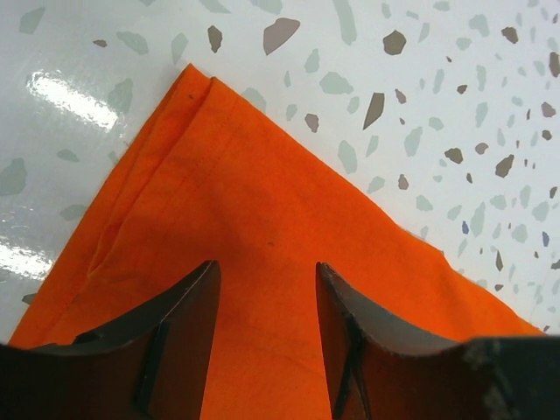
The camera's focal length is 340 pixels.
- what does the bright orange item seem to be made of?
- fabric
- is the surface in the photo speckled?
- yes, it's speckled
- What depth would a depth sensor at the camera report for the spot at column 262, row 201 in inches? Roughly is fine.
- 7 inches.
- Which of the spot at pixel column 123, row 196 and the spot at pixel column 486, row 209 is at the front, depth-wise?
- The spot at pixel column 123, row 196.
- Camera distance of the spot at pixel column 315, row 339 in inches? Roughly is fine.
- 8 inches.
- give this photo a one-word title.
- cloth
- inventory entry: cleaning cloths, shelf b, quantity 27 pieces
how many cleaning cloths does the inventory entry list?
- the entry lists 27 pieces.
